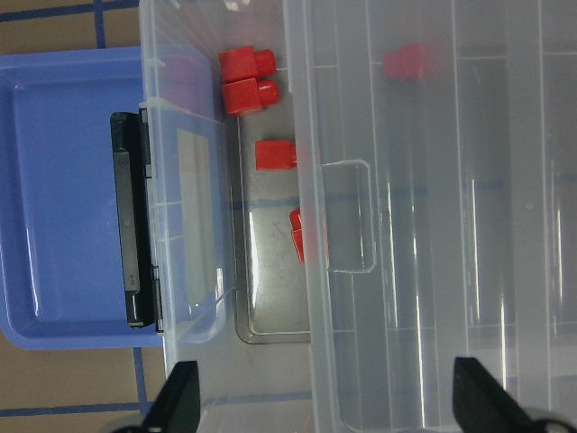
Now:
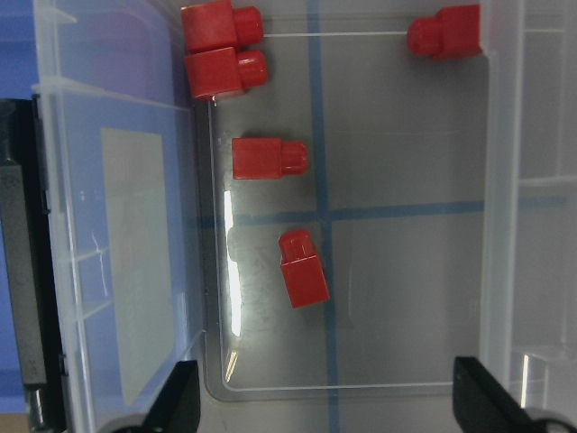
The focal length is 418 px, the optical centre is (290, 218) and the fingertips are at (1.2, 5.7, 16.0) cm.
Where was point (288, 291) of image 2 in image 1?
[297, 251]
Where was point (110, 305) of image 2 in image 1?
[182, 238]
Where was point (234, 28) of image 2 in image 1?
[256, 65]
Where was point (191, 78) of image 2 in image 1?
[226, 100]
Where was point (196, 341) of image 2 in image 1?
[229, 293]
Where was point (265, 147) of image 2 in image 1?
[279, 147]
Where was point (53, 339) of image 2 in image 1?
[145, 262]
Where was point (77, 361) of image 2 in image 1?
[164, 269]
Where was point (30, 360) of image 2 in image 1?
[130, 275]
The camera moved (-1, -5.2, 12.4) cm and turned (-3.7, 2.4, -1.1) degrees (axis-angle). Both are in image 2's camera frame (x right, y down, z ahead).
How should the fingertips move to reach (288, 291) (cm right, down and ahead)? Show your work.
Same point in image 1: (297, 251)
Lens distortion: small
Corrected for the turn = (297, 251) rotated by (3.7, -2.4, 1.1) degrees = (279, 224)
Disparity in y = 224 − 291 = -67 px
Pixels from centre = 224 − 218 = 6 px
Depth = (focal length × move down − pixels from centre × move ahead) ÷ disparity = (418 × (-5.2) − 6 × 12.4) ÷ (-67) = (-2173.6 − 74.4) ÷ (-67) = -2248 ÷ (-67) = 33.6 cm
Right of the camera = (x − centre x) × depth ÷ focal length = (288 − 290) × 33.6 ÷ 418 = -0.2 cm
Down from the camera = (y − centre y) × depth ÷ focal length = (291 − 218) × 33.6 ÷ 418 = 5.9 cm
From the fingertips = (right, down, depth) − fingertips = (-0.2, 5.9, 33.6) − (1.2, 5.7, 16.0) = (-1.4, 0.2, 17.6) cm
Between the fingers? no
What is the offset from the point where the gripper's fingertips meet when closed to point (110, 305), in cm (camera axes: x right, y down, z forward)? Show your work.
Same point in image 1: (182, 238)
Lens distortion: small
Corrected for the turn = (182, 238) rotated by (3.7, -2.4, 1.1) degrees = (163, 209)
Disparity in y = 209 − 305 = -96 px
Pixels from centre = 209 − 218 = -9 px
Depth = (focal length × move down − pixels from centre × move ahead) ÷ disparity = (418 × (-5.2) − (-9) × 12.4) ÷ (-96) = (-2173.6 − (-111.6)) ÷ (-96) = -2062 ÷ (-96) = 21.5 cm
Right of the camera = (x − centre x) × depth ÷ focal length = (110 − 290) × 21.5 ÷ 418 = -9.3 cm
Down from the camera = (y − centre y) × depth ÷ focal length = (305 − 218) × 21.5 ÷ 418 = 4.5 cm
From the fingertips = (right, down, depth) − fingertips = (-9.3, 4.5, 21.5) − (1.2, 5.7, 16.0) = (-10.5, -1.2, 5.5) cm
Between the fingers? no
